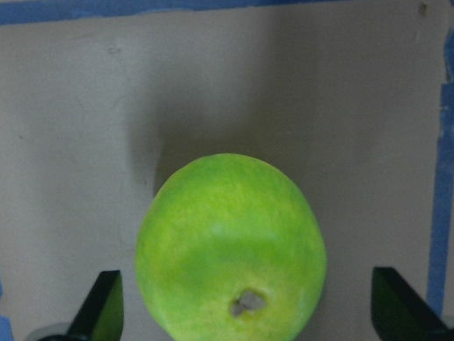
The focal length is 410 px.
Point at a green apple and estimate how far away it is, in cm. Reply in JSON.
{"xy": [230, 250], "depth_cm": 14.4}
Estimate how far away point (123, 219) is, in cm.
21.1
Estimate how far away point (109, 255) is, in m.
0.217
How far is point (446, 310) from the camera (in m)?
0.228
